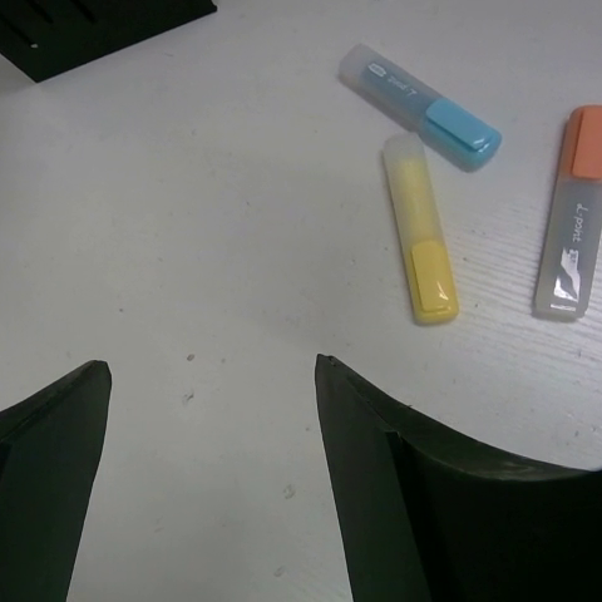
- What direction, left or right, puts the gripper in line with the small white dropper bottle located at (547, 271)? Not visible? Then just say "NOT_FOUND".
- NOT_FOUND
- Point to the yellow marker, then give the depth in centimeters. Not visible? Then just say "NOT_FOUND".
- (418, 231), 28.7cm
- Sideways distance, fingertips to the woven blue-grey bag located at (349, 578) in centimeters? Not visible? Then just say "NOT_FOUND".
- NOT_FOUND
- Along the tool's pointing axis, how far past the tip is the orange marker in centimeters? Not visible? Then just say "NOT_FOUND".
- The orange marker is 12.0cm ahead.
- Point to a blue marker. Not visible? Then just say "NOT_FOUND".
- (422, 105)
